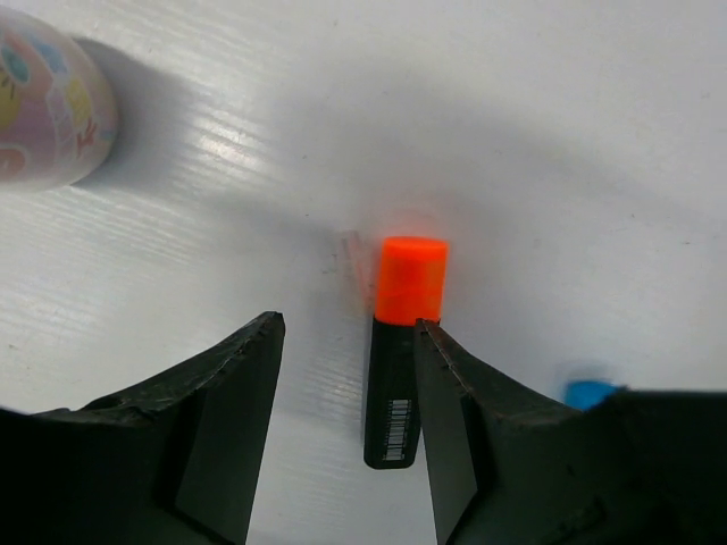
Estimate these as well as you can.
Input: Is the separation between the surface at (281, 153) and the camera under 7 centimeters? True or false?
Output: false
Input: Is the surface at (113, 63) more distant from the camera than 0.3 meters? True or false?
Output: false
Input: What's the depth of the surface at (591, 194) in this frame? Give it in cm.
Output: 18.8 centimeters
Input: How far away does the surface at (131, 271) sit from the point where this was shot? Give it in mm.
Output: 169 millimeters
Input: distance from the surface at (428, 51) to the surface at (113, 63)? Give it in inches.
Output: 4.3 inches
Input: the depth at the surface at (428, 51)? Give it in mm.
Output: 163 millimeters
